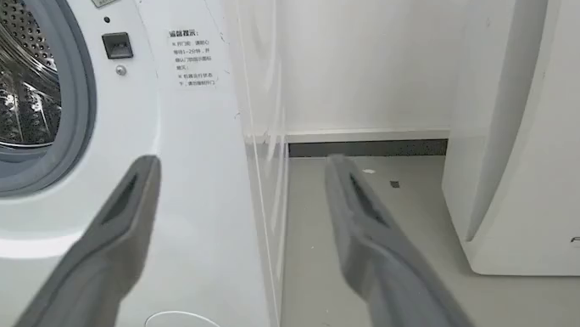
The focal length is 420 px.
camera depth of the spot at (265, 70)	53.1 cm
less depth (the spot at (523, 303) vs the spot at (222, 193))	the spot at (222, 193)
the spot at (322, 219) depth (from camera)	83.4 cm
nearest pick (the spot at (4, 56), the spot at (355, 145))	the spot at (4, 56)
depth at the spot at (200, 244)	43.6 cm
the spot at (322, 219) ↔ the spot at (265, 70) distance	38.9 cm
